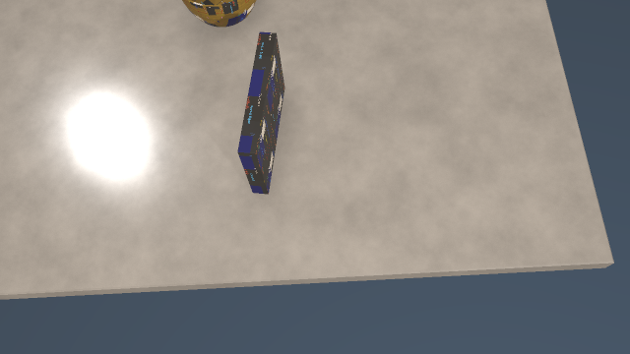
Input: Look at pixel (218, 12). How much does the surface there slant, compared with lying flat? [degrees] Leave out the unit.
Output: 86
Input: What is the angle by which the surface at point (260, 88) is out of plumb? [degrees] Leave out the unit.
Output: 90
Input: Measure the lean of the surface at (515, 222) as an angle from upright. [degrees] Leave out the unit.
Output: 90
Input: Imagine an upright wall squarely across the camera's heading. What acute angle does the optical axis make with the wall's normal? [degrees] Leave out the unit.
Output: 67
